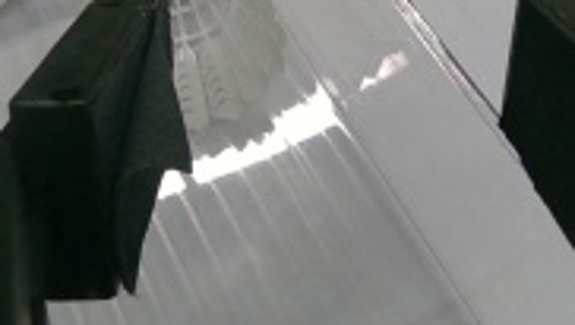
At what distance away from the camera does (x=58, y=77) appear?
3.28 inches

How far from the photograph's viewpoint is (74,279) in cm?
8.7

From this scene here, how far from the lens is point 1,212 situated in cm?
7.0

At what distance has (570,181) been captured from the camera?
9.6cm

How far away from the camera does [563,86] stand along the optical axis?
95 mm

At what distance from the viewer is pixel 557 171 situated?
3.88 inches
